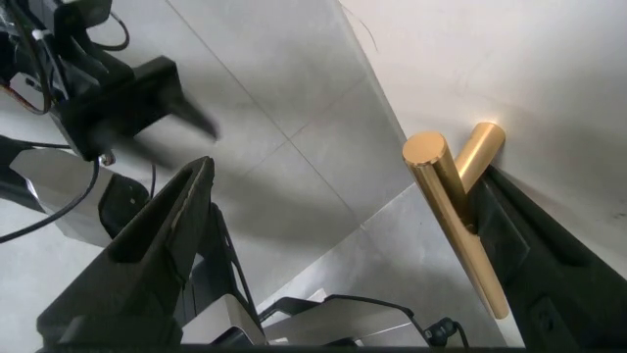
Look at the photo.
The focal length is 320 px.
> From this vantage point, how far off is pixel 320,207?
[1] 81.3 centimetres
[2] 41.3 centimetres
1
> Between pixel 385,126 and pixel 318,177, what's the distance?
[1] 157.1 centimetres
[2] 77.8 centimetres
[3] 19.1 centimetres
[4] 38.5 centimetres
3
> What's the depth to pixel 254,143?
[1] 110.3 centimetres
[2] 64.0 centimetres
2
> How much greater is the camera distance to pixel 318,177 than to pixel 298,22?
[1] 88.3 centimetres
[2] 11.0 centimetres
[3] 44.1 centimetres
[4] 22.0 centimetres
4
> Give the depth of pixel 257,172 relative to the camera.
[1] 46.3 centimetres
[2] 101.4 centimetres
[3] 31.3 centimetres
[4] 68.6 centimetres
4
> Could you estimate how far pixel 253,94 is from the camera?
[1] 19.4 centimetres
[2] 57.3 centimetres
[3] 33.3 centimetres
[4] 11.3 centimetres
2
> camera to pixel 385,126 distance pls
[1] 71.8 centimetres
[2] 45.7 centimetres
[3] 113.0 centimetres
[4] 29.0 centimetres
1
